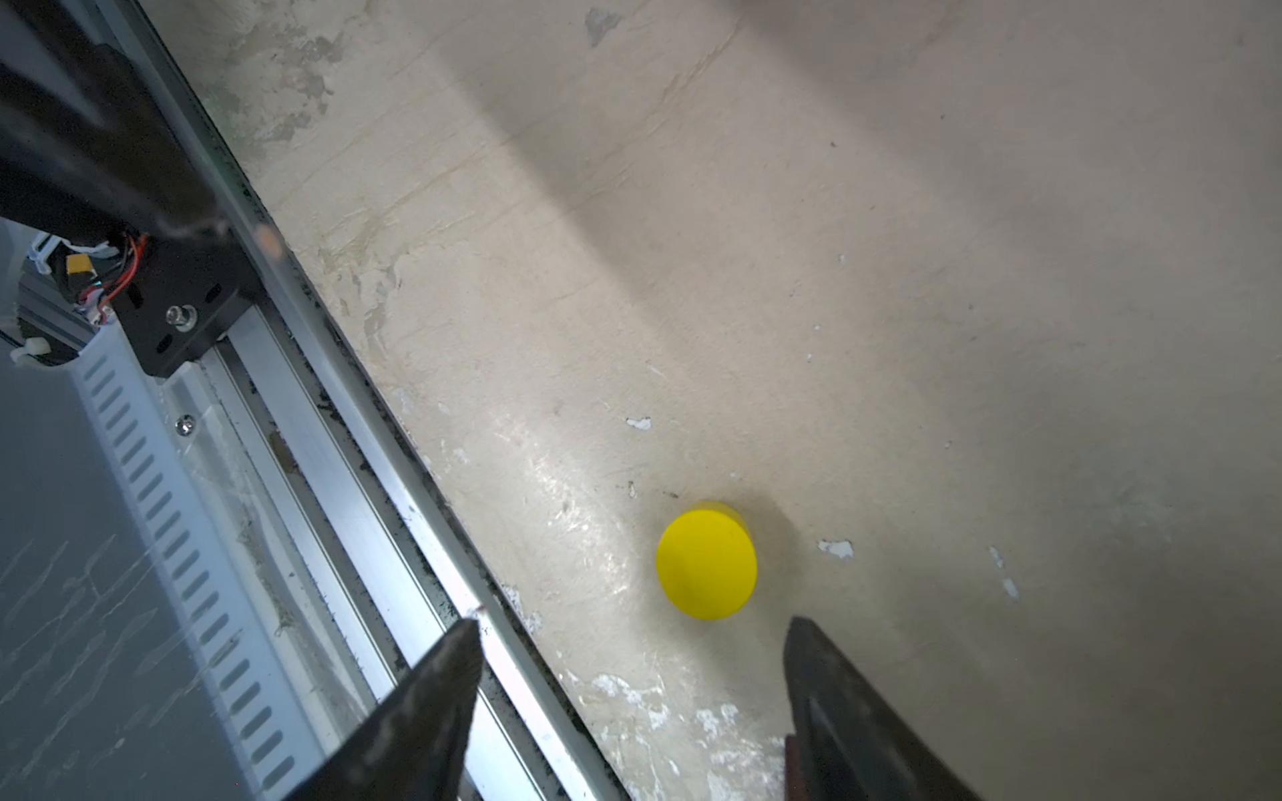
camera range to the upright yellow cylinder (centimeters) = 14
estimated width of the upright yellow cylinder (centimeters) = 3
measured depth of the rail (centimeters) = 20
